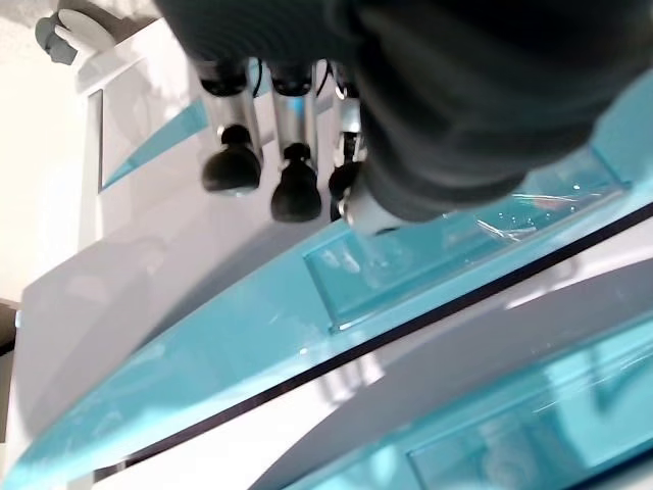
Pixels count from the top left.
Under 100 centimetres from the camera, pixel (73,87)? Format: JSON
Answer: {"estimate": true}
